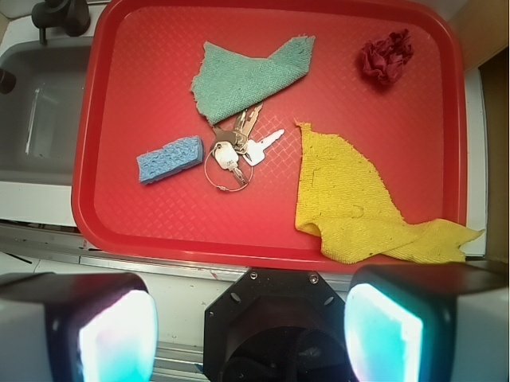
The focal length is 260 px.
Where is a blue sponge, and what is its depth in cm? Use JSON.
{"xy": [169, 158], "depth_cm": 27.2}
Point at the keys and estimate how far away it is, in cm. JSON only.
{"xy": [232, 153], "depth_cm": 27.8}
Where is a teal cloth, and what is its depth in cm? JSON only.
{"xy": [249, 77], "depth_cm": 28.3}
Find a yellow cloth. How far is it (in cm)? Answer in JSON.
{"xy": [351, 199], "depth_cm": 27.1}
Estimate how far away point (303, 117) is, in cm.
28.4
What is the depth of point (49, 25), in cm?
28.9
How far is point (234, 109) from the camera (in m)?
0.280
